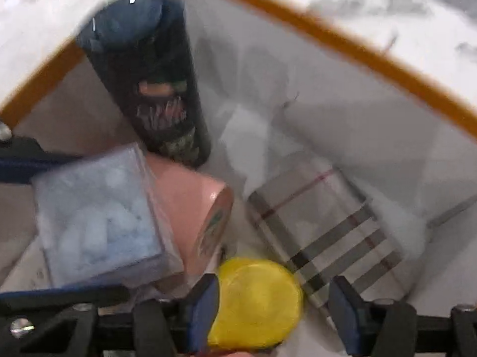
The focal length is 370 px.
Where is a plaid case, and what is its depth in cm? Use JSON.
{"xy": [319, 225], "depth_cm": 19.2}
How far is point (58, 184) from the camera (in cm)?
12.0
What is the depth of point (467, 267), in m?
0.14
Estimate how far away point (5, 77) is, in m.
0.22
